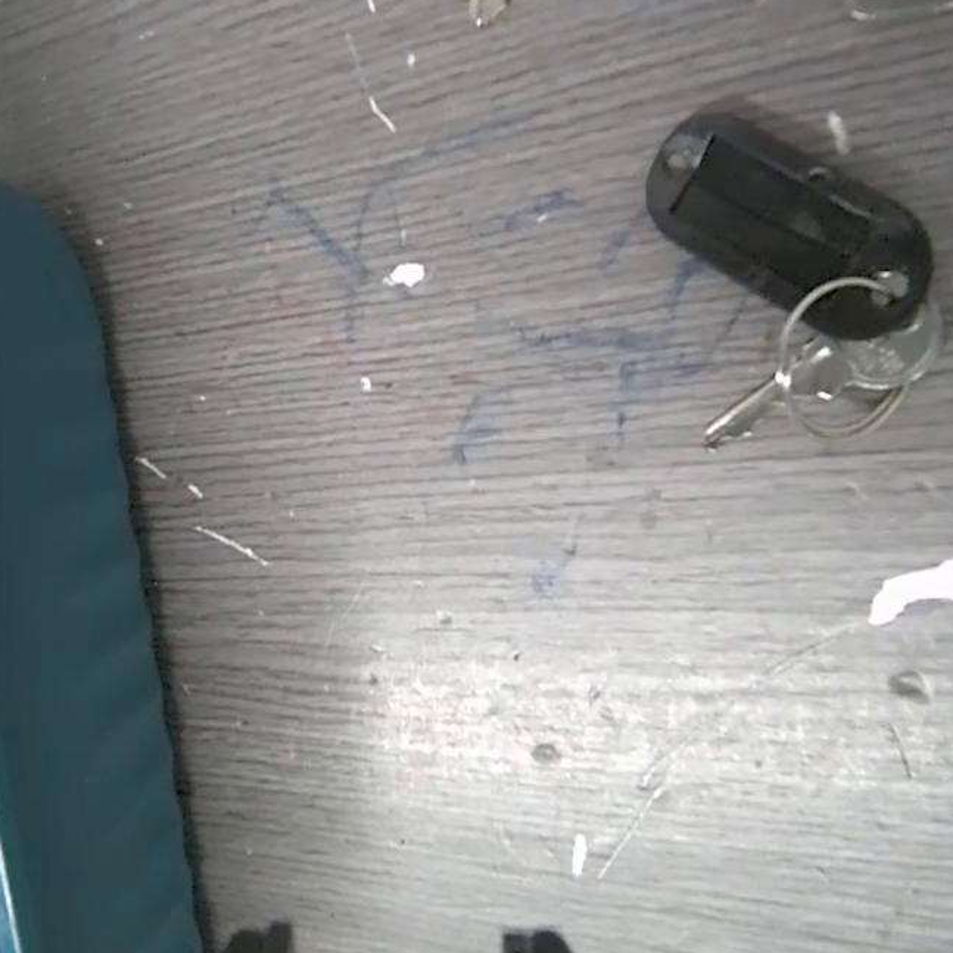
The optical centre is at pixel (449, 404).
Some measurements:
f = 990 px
Give the position of the black-tagged key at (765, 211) in the camera frame (x right, y down, z forward), in mm. -> [58, -31, 167]
